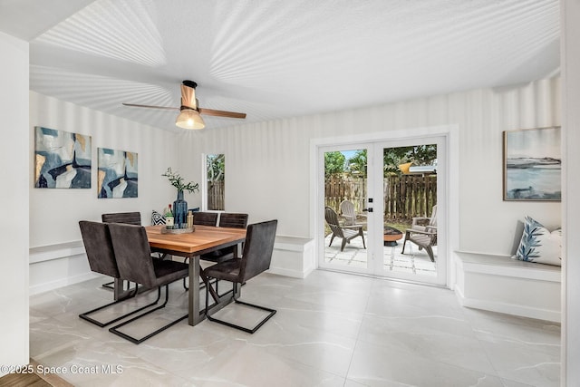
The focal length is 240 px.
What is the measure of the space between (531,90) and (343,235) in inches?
107

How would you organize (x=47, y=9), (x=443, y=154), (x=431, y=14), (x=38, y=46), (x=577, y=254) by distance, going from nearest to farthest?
(x=577, y=254)
(x=47, y=9)
(x=431, y=14)
(x=38, y=46)
(x=443, y=154)

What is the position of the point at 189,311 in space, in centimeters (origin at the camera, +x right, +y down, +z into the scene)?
(-90, 106, 215)

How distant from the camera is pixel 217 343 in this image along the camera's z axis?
188 centimetres

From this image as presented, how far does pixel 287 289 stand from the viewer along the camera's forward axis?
9.71ft

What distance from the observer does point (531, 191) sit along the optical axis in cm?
252

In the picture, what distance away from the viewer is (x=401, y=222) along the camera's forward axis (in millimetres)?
3303

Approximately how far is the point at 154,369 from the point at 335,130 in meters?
3.27

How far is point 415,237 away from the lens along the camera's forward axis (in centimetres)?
328

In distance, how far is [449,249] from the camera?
296cm

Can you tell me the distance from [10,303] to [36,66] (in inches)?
85.1

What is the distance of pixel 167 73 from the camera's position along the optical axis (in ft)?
7.88

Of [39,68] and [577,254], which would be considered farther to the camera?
[39,68]

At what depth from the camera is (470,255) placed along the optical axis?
107 inches

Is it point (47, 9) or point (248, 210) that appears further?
point (248, 210)

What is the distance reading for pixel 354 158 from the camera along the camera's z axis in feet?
11.6

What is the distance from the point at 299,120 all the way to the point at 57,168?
3336 millimetres

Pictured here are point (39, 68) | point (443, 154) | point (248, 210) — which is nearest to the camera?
point (39, 68)

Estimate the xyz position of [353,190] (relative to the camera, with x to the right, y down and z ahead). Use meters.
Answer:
(0.95, -0.04, 3.55)

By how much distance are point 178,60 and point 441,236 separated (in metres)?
3.56

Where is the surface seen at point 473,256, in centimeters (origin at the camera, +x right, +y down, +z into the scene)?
(204, 70, 265)

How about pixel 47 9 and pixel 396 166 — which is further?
pixel 396 166

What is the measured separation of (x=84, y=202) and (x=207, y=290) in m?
2.54
